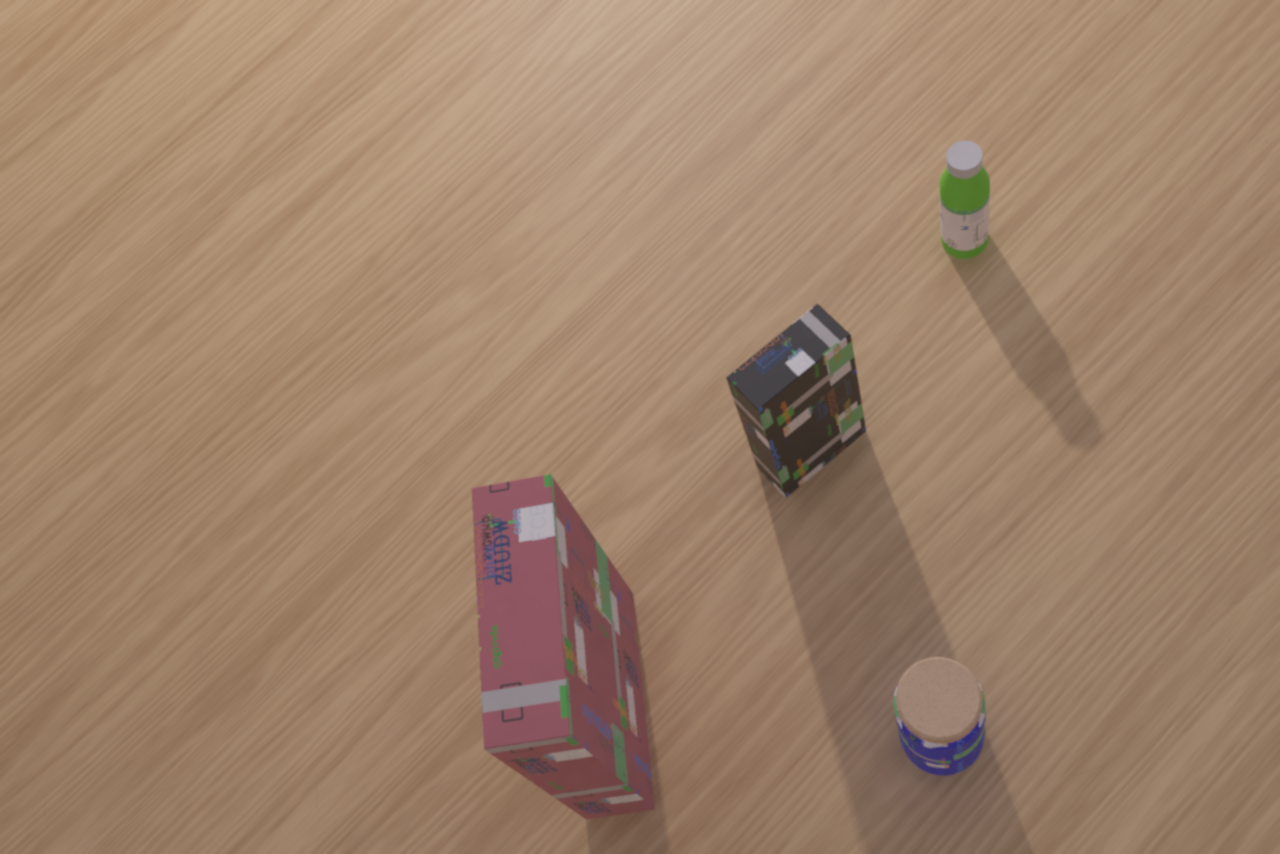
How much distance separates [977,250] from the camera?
50.74 inches

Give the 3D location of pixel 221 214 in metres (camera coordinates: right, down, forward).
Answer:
(-0.456, -0.232, 1.514)

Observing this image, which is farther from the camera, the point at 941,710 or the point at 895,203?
the point at 895,203

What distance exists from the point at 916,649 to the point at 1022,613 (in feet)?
0.30

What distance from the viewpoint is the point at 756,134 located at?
1.41 meters

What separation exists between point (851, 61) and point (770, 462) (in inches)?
19.03

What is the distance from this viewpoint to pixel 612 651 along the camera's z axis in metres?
1.09

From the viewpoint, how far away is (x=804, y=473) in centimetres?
122.2

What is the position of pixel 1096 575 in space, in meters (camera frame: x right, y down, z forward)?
(0.377, 0.123, 1.148)

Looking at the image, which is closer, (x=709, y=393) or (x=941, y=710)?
(x=941, y=710)

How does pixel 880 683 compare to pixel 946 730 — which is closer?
pixel 946 730

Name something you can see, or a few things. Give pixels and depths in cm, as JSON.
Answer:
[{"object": "bottle", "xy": [964, 201], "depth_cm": 121.5}]

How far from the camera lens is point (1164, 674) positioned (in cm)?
110.4

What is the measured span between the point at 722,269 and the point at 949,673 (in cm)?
49.4

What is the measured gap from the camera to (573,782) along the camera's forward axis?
1024mm

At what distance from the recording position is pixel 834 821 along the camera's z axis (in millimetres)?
1110

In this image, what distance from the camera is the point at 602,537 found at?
1.26m

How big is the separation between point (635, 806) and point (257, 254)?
72.9 cm
